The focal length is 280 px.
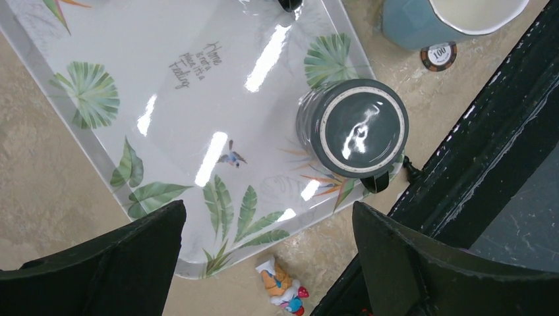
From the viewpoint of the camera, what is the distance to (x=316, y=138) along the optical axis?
23.1 centimetres

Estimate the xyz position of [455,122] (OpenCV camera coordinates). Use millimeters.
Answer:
(199, -44, 326)

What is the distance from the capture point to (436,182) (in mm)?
335

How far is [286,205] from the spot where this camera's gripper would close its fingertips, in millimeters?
184

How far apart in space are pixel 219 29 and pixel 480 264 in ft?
0.975

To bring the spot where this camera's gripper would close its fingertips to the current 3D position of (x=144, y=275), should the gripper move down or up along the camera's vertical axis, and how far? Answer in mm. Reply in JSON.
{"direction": "down", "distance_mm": 17}

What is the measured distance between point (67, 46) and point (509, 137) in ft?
1.630

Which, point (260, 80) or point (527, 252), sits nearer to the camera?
point (260, 80)

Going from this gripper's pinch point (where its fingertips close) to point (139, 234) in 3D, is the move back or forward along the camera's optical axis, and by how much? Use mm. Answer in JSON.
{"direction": "back", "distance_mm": 50}

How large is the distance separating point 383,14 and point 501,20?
0.110 m

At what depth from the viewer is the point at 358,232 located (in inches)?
5.31

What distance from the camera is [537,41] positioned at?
1.018 ft

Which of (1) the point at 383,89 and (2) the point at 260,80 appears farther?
(2) the point at 260,80

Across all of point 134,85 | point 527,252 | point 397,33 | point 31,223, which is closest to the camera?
point 397,33

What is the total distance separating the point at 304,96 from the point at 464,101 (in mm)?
186

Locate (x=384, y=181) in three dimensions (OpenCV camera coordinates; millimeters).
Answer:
(94, 20, 266)

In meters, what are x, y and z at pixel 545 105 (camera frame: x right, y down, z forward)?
(0.297, -0.063, 0.318)

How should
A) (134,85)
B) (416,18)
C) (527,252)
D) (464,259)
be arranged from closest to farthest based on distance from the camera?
1. (464,259)
2. (416,18)
3. (134,85)
4. (527,252)

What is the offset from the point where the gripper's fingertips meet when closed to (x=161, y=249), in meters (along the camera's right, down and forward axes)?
(-0.043, 0.012, -0.032)

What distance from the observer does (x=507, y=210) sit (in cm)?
33.9

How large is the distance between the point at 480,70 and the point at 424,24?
15.1cm

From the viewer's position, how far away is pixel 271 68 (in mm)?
300

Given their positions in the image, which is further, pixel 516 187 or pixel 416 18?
pixel 516 187

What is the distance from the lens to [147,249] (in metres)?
0.105

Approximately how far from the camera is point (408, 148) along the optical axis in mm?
329

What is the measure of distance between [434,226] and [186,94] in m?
0.326

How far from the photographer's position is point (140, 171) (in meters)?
0.315
